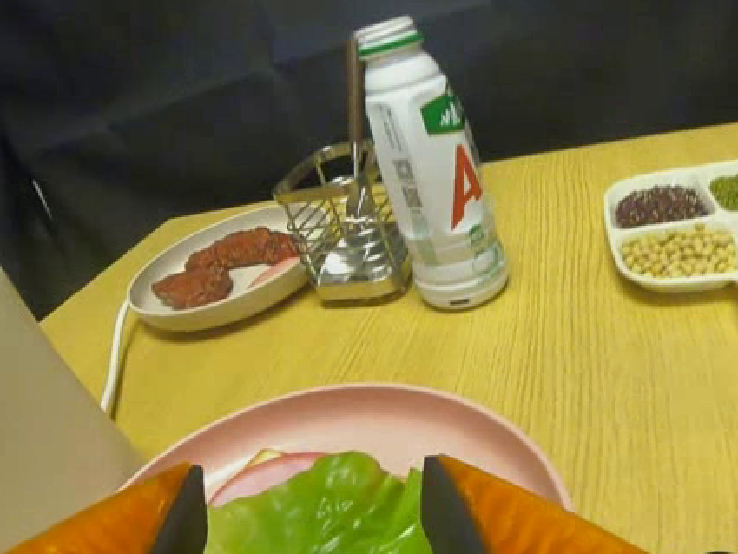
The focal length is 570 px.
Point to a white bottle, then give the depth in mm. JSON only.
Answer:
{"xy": [433, 167], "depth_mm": 312}

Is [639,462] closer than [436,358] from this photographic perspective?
Yes

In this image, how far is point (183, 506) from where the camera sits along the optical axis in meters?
0.120

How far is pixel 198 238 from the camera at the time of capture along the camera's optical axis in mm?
575

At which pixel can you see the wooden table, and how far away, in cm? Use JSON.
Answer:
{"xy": [679, 375], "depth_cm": 24.2}

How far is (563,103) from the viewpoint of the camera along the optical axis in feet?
1.990

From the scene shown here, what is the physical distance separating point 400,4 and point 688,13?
1.131 ft

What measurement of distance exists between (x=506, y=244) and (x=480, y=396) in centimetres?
17.5

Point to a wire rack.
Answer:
[341,231]

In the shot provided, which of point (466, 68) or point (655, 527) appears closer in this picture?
point (655, 527)

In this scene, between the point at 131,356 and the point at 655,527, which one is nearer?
the point at 655,527

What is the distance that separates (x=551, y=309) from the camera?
328 mm

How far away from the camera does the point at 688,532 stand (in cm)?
16.5

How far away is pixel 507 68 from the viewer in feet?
1.985

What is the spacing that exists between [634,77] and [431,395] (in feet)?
1.742

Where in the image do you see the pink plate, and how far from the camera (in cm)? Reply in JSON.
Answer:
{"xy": [384, 421], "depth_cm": 26.1}

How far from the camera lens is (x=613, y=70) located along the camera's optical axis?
0.569m

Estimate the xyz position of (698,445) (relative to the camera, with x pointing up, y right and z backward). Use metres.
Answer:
(-0.082, 0.139, -0.201)

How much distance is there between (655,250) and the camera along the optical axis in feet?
1.027

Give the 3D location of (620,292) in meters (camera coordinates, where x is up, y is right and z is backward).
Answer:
(-0.012, 0.151, -0.317)

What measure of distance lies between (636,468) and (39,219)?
1.121 meters
